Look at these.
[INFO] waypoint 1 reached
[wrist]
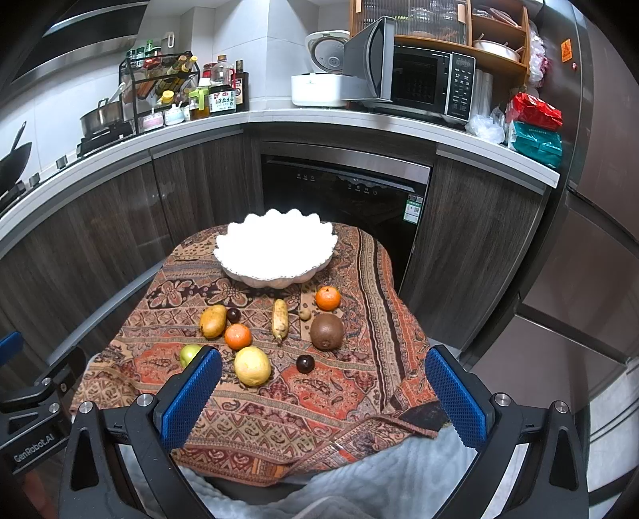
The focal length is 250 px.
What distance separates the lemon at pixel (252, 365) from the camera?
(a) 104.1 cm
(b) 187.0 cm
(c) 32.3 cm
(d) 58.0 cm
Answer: c
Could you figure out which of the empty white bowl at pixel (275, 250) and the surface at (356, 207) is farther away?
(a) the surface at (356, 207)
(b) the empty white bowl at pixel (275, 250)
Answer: a
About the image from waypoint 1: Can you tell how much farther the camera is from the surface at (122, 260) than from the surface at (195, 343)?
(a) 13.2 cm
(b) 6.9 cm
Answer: a
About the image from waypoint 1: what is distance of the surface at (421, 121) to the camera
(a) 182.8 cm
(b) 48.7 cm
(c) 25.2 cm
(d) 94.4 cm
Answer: b
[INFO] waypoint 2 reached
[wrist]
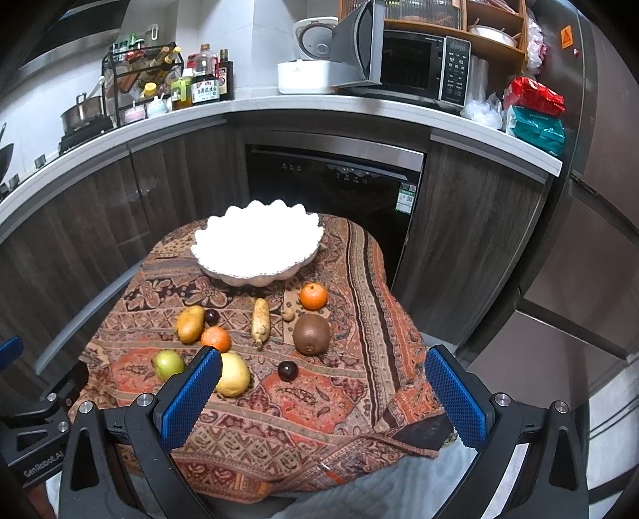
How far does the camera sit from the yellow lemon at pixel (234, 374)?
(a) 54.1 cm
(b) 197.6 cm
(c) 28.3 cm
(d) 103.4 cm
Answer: c
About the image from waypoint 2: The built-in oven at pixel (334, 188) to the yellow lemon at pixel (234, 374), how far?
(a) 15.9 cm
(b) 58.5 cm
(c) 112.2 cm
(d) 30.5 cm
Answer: b
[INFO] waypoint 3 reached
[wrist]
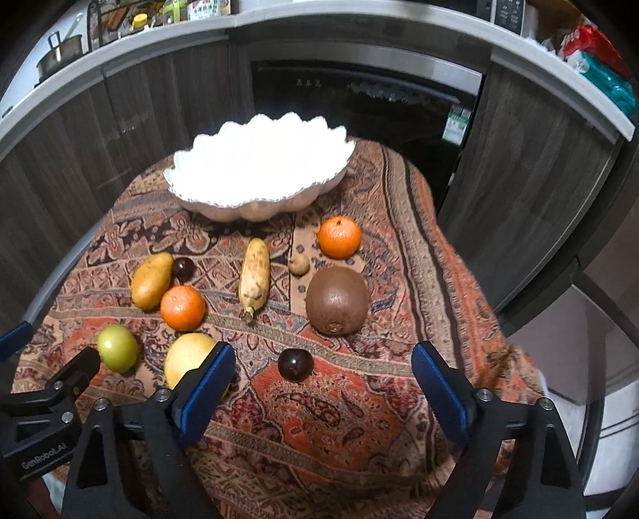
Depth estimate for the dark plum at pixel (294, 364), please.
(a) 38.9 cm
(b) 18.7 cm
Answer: b
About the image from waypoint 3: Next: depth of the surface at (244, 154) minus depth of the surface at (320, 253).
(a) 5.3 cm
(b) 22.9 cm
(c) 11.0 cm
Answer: c
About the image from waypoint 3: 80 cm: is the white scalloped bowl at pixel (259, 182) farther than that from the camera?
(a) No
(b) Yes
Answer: a
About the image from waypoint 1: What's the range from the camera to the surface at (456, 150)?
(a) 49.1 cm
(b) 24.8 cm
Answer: a
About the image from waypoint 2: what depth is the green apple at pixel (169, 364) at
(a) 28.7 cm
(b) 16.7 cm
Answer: a
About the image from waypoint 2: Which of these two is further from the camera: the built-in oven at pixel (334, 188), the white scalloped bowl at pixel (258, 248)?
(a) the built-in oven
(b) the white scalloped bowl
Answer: a
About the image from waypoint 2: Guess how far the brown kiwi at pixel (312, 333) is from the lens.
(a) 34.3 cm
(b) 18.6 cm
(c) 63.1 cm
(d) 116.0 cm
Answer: a
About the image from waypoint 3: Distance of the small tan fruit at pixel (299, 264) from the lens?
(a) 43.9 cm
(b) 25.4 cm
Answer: b
